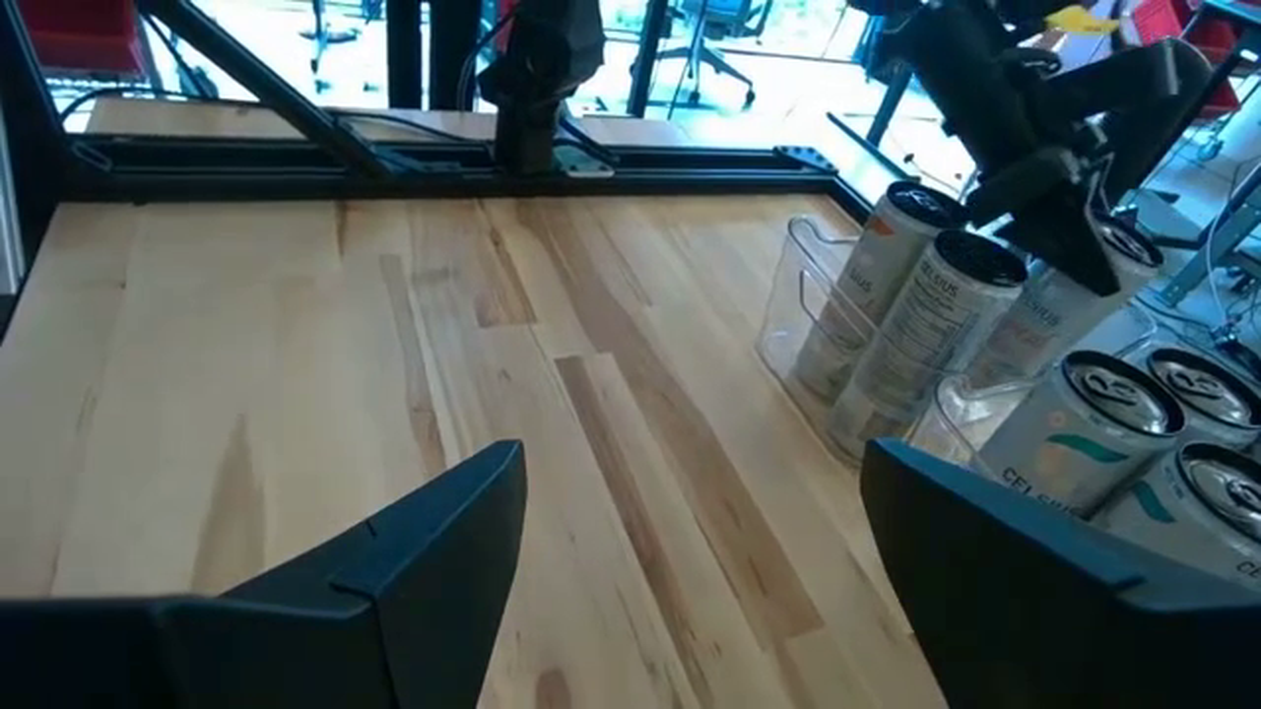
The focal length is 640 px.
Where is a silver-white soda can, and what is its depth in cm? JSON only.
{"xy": [913, 213], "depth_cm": 38.8}
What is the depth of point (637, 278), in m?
0.555
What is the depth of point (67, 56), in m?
1.613
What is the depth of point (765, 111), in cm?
343.8
